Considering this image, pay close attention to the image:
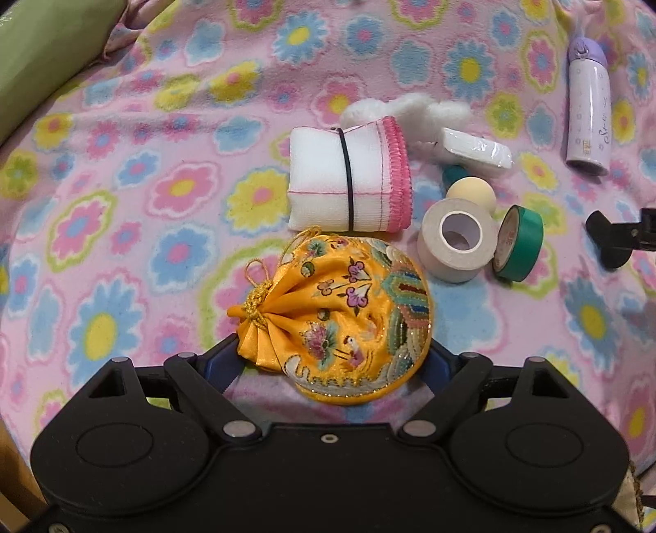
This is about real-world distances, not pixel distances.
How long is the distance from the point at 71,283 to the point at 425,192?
281 mm

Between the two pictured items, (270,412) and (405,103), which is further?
(405,103)

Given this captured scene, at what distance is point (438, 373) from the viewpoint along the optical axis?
11.4cm

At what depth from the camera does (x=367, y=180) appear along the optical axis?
173mm

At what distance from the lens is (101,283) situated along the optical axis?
0.535ft

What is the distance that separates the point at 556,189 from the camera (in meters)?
0.252

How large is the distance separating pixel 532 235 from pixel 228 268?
0.602 feet

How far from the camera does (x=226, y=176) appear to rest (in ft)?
0.750

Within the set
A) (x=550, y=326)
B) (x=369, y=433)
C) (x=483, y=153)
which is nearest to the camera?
(x=369, y=433)

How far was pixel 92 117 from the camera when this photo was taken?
21.8cm

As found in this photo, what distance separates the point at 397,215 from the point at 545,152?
27.1cm

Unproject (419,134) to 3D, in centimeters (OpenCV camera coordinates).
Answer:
(7.1, -10.8, 22.5)

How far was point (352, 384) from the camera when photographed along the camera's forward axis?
10.7 centimetres

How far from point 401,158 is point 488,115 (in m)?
0.207

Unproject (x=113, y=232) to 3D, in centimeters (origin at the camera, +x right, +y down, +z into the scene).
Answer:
(-16.3, -2.6, 18.5)

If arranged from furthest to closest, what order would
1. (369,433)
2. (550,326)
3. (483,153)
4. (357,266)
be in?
(483,153) > (550,326) > (357,266) > (369,433)

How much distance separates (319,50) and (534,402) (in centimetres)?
33.5

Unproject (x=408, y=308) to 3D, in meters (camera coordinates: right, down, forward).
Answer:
(0.029, 0.016, 0.114)

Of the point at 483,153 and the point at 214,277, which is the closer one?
the point at 214,277

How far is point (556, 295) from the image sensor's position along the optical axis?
17.3cm

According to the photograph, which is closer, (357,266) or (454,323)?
(357,266)

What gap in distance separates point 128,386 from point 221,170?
203 millimetres

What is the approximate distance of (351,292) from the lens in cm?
11.5
